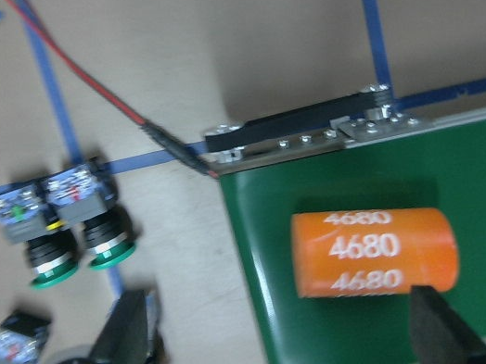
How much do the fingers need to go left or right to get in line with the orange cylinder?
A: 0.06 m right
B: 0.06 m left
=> A
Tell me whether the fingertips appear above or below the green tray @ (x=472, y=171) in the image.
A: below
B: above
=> A
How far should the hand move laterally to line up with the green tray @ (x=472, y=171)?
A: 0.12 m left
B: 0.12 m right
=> B
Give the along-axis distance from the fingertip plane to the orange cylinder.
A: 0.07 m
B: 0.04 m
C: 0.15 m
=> A
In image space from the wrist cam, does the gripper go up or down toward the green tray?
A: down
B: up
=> B
